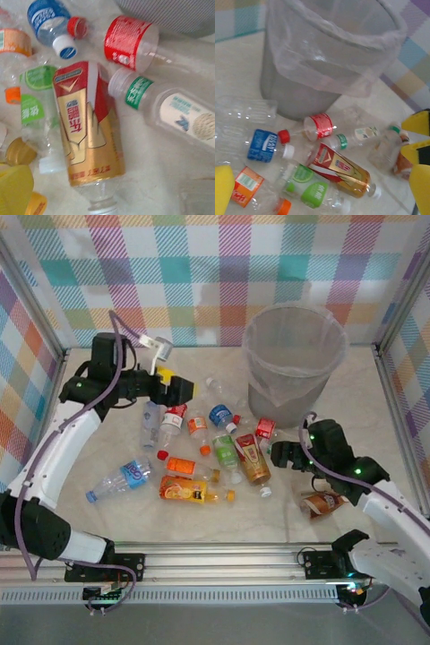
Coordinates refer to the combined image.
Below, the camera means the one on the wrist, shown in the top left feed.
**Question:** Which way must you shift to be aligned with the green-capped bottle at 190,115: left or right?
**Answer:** right

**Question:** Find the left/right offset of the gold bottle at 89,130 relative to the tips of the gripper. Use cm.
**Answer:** 3.8 left

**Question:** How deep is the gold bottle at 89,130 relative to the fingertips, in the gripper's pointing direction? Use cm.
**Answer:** 10.2

